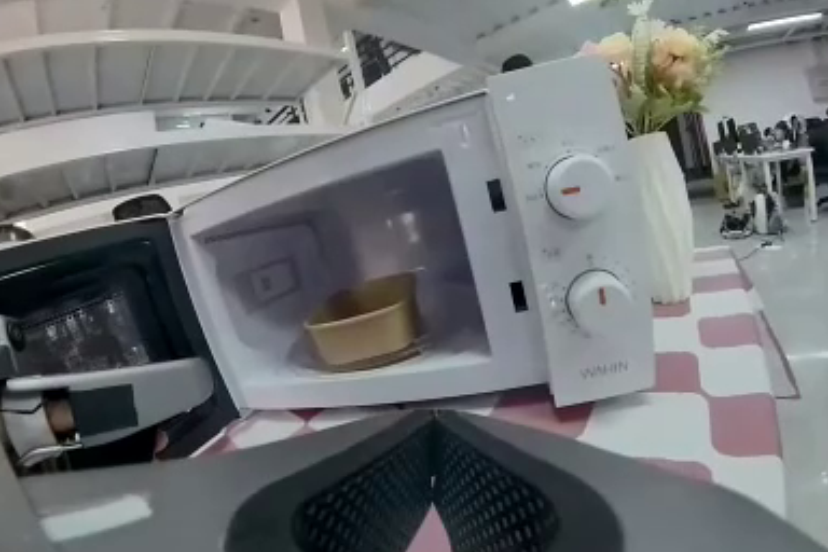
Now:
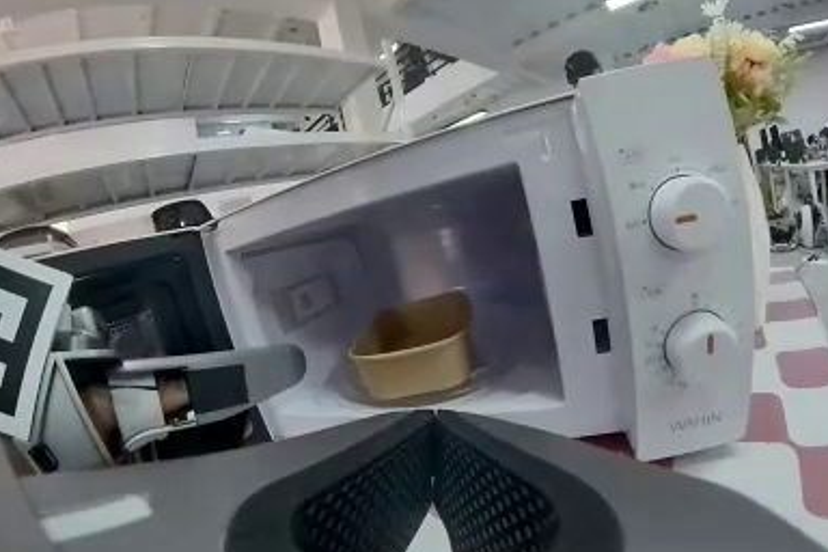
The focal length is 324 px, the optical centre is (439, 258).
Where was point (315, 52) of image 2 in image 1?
[277, 45]
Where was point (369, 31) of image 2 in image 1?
[332, 23]
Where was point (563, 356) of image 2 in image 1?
[487, 317]
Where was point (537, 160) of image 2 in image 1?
[458, 147]
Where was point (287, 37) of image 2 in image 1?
[249, 29]
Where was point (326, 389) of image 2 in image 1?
[287, 361]
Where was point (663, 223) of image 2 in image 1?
[554, 194]
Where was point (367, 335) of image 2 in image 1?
[323, 310]
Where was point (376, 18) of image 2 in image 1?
[339, 10]
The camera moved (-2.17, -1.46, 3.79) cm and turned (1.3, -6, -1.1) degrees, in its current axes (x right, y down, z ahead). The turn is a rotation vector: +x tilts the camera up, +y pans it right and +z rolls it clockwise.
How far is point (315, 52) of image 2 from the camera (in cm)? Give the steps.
Match in image 1: (277, 45)
Lens distortion: too large to triangulate
Depth by eye: about 130.7 cm
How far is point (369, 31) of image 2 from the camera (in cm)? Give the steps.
Match in image 1: (332, 23)
Lens distortion: too large to triangulate
Depth by eye: about 234.1 cm
